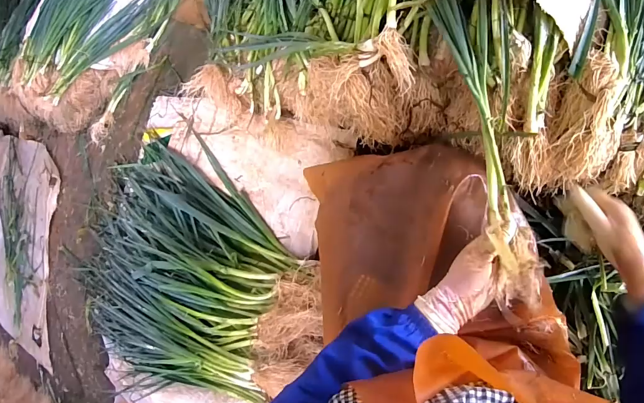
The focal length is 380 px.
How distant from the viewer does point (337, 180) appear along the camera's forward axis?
61.1 centimetres

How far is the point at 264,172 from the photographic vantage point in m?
0.985

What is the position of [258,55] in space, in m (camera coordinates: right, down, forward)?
(-0.171, -0.350, 0.888)

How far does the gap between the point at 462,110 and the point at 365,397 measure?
0.425 meters

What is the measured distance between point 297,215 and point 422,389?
701mm

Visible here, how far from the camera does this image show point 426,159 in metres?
0.538

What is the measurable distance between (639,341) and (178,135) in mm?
1219

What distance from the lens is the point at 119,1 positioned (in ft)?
4.152

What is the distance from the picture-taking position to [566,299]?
24.44 inches

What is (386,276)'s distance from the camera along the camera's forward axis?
1.683 ft

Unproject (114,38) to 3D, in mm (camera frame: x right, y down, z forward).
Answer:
(-855, -610, 1237)

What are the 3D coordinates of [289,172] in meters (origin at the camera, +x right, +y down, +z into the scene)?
(-0.082, -0.070, 0.952)

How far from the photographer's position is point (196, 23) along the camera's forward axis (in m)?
1.249

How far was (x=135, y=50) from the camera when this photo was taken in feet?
4.145

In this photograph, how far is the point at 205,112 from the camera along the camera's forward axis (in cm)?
109.8

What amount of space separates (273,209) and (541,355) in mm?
709
